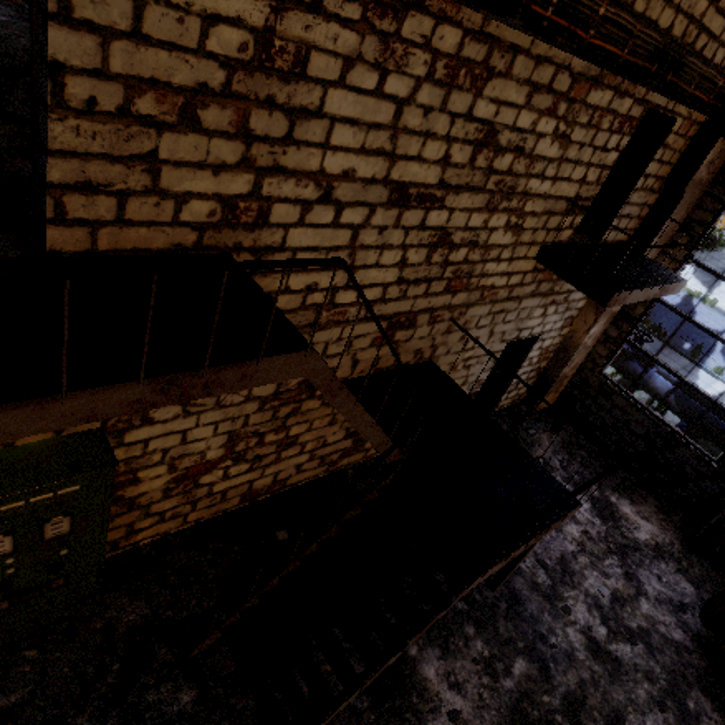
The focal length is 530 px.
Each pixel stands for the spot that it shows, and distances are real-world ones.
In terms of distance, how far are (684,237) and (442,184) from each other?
693 cm

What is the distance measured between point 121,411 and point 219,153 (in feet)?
6.96

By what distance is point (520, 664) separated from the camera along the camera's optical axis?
7.37 meters

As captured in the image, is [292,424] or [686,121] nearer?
[292,424]

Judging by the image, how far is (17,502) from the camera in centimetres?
443

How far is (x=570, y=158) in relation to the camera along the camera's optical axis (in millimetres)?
7106

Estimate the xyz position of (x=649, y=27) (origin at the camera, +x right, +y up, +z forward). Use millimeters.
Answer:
(3423, 4009, 6171)

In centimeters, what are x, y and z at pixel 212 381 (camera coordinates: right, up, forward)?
(-101, -12, 357)

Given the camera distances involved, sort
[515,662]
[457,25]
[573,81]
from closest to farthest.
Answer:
[457,25]
[573,81]
[515,662]

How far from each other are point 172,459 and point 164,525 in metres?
1.32

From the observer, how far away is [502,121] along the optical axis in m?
5.80

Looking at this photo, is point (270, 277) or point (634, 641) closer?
point (270, 277)

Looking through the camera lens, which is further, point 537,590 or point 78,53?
point 537,590

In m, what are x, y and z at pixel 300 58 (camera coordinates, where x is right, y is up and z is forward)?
(-0.48, 2.32, 3.96)

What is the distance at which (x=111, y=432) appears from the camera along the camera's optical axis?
533cm

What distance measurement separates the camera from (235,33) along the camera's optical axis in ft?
11.7

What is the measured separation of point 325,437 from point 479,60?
17.5 ft

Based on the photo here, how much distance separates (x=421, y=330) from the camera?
7.69 m

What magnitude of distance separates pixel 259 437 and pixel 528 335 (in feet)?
19.3

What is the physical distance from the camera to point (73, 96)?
10.7ft

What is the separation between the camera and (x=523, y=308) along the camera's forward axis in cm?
936

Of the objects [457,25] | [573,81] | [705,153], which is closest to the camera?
[457,25]

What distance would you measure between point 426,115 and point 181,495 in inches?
208
